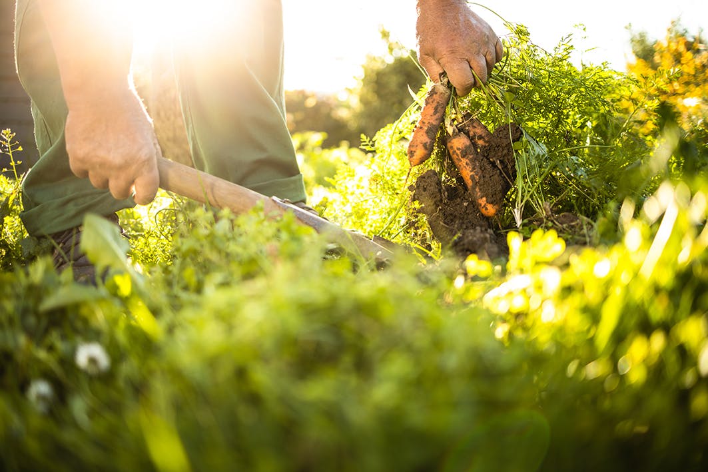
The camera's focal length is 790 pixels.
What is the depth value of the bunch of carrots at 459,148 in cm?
92.9

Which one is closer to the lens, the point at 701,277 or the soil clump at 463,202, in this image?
point at 701,277

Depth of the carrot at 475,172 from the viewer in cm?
91.4

